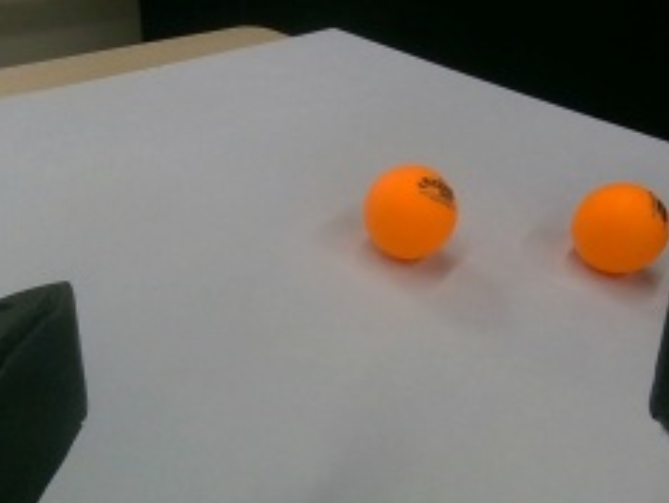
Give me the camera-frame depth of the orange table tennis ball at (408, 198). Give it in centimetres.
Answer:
Approximately 24.6 cm.
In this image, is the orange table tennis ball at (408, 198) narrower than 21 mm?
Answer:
No.
